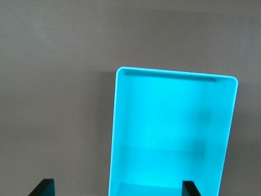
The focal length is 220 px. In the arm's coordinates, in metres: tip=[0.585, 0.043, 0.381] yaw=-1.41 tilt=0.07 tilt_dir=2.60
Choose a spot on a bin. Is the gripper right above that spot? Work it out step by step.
Bin: at (175, 72)
Spot straight below the gripper: (135, 104)
Error right in the image ≈ 0.084 m
Error up in the image ≈ 0.078 m
Image right, in the arm's axes = (cos(yaw), sin(yaw)) = (cos(-1.41), sin(-1.41)) = (0.160, -0.987)
Image up, in the arm's axes = (-sin(yaw), cos(yaw)) = (0.987, 0.160)
Move = error right * image right + error up * image up = 0.084 * (0.160, -0.987) + 0.078 * (0.987, 0.160) = (0.090, -0.070) m
Target = tip + move = (0.585, 0.043) + (0.090, -0.070) = (0.675, -0.027) m
Distance to move = sqrt(0.090^2 + (-0.070)^2) = 0.114 m
Lined up (within 0.02 m)? 0.114 >= 0.02, so no
